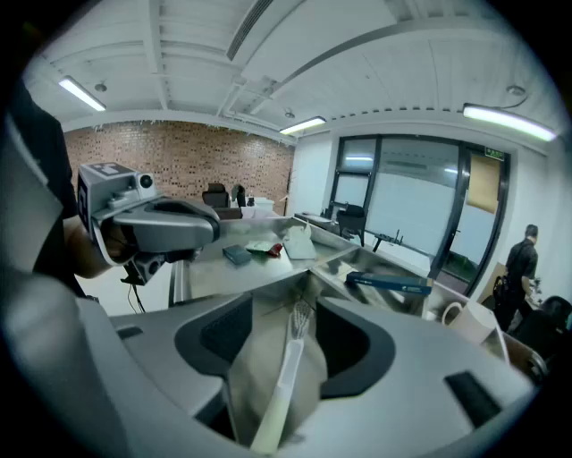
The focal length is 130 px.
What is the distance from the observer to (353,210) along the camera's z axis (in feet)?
6.418

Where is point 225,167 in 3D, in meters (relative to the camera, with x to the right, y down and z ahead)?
(-1.461, -1.520, 3.106)

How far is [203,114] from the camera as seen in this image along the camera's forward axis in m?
2.276

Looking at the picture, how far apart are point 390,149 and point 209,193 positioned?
375.3 cm

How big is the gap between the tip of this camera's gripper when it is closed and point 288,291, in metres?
0.161

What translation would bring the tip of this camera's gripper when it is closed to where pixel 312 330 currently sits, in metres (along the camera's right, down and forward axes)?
(0.058, 0.130, 0.099)

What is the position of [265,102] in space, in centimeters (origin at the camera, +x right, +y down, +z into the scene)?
(-32.7, -232.2, 196.4)

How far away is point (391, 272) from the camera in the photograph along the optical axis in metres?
0.315

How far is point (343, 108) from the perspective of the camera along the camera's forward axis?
79.73 inches

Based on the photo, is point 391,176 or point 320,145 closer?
point 391,176

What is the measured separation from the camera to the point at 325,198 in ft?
11.378

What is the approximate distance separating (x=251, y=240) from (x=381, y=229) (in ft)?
9.959

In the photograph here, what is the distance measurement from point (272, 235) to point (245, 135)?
11.802ft

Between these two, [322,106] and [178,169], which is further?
[178,169]

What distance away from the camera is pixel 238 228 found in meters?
0.526

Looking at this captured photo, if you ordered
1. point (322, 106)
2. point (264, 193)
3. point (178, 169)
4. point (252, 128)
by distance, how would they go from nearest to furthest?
point (322, 106) → point (178, 169) → point (252, 128) → point (264, 193)

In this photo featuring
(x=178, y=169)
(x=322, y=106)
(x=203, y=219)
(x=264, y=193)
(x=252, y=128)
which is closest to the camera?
(x=203, y=219)

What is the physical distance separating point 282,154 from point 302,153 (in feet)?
1.954

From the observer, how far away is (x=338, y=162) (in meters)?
3.239

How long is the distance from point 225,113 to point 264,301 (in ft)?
11.533

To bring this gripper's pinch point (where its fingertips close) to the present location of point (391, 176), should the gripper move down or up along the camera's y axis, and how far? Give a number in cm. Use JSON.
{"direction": "up", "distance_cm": 111.6}

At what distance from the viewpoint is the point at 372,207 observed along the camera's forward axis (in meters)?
2.697

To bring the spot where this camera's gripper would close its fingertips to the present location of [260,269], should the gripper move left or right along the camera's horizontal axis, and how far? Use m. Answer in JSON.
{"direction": "left", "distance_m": 0.058}

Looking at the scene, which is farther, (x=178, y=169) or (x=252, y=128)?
(x=252, y=128)

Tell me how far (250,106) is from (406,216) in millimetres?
3909

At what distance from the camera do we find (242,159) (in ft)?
10.679

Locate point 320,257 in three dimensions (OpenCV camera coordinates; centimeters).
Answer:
(13.0, 10.3, 46.3)
